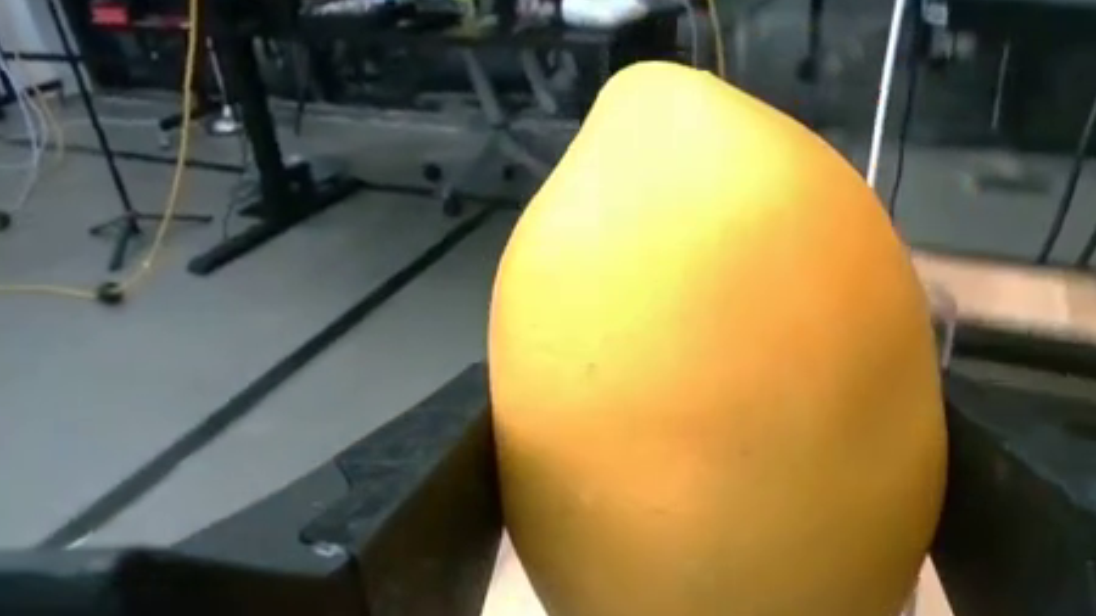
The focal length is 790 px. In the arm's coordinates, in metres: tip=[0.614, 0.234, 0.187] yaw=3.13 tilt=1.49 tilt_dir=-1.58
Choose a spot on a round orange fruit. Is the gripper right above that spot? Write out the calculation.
Round orange fruit: pixel (717, 378)
Spot straight below the gripper: (717, 400)
Gap right in the image: about -0.003 m
Gap up in the image: about -0.026 m (measured in the arm's xy plane; from this camera angle, the point appears above the landing spot)
Image right, in the arm's axes = (cos(yaw), sin(yaw)) = (cos(3.13), sin(3.13)) = (-1.000, 0.012)
Image up, in the arm's axes = (-sin(yaw), cos(yaw)) = (-0.012, -1.000)
Move = gap right * image right + gap up * image up = -0.003 * (-1.000, 0.012) + (-0.026) * (-0.012, -1.000) = (0.003, 0.026) m
Goal = tip + move = (0.614, 0.234) + (0.003, 0.026) = (0.617, 0.260) m
Length of the move = sqrt(0.003^2 + 0.026^2) = 0.026 m
Lined up (within 0.02 m)? 0.026 >= 0.02, so no
